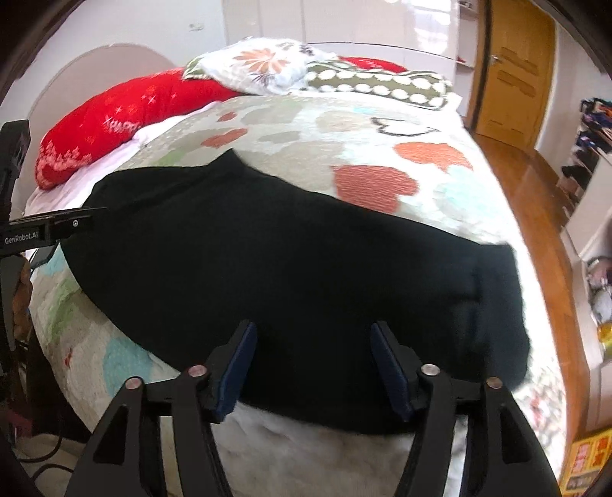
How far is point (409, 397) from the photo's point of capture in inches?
2.50

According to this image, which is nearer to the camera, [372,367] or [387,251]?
[372,367]

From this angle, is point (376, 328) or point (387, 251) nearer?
point (376, 328)

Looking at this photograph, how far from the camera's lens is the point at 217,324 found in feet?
0.458

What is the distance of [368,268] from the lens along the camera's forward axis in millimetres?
157

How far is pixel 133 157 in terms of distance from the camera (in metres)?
0.408

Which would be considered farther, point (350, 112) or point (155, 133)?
point (155, 133)

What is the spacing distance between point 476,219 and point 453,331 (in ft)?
0.474

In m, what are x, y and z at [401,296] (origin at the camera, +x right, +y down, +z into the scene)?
(0.058, 0.021, 0.143)

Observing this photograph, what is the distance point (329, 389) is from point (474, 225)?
0.677ft

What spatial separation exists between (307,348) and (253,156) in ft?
0.887

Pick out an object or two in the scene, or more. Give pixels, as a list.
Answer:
- door (513, 73)

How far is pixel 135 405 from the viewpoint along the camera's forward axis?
0.048 metres

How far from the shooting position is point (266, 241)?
0.583 feet

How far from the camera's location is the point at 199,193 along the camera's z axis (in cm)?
22.7

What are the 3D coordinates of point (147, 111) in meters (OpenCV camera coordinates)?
(-0.556, -0.520, 0.531)

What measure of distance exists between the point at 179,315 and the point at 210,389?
0.320 feet

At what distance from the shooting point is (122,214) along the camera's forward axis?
0.220 meters
